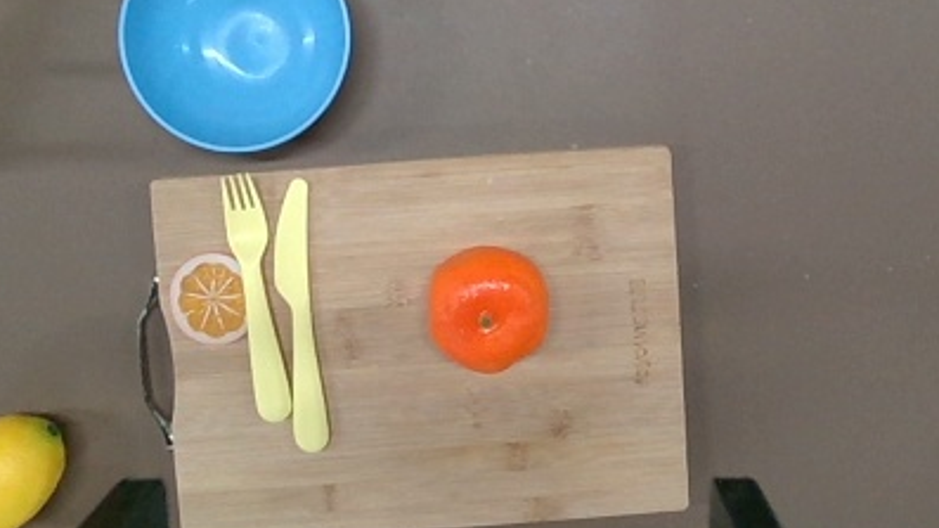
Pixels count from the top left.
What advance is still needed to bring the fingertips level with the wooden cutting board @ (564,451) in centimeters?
~41 centimetres.
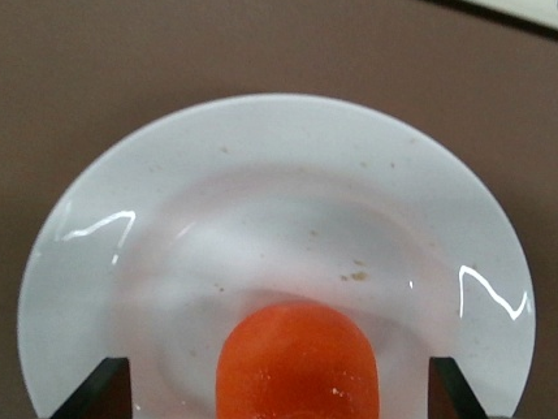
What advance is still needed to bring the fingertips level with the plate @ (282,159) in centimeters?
~5 centimetres.
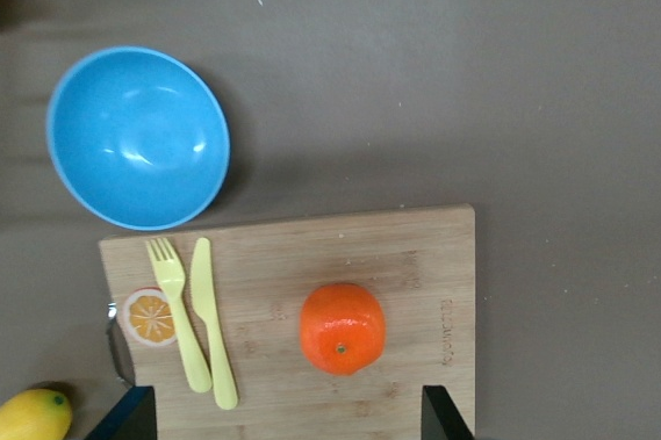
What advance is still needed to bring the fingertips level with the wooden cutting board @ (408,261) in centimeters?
~23 centimetres.
